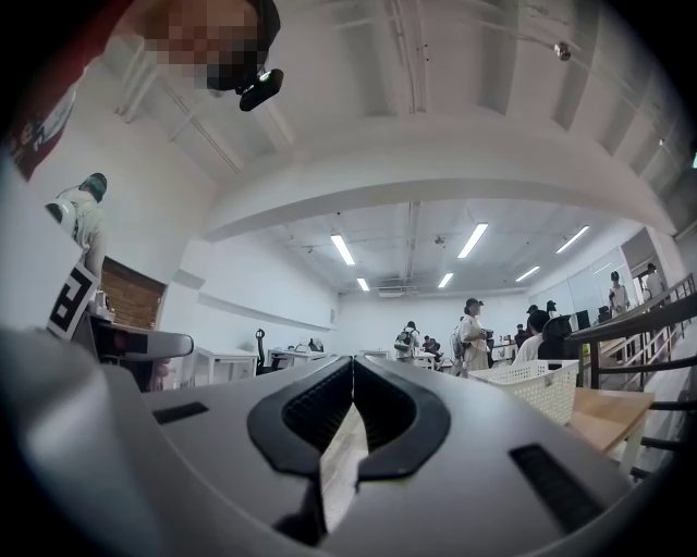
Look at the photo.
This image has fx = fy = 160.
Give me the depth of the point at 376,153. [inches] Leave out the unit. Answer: 49.7
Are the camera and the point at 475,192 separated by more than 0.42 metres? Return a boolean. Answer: true
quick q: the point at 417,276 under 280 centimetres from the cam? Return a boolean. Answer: false
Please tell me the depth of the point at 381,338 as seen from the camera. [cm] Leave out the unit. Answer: 598.5
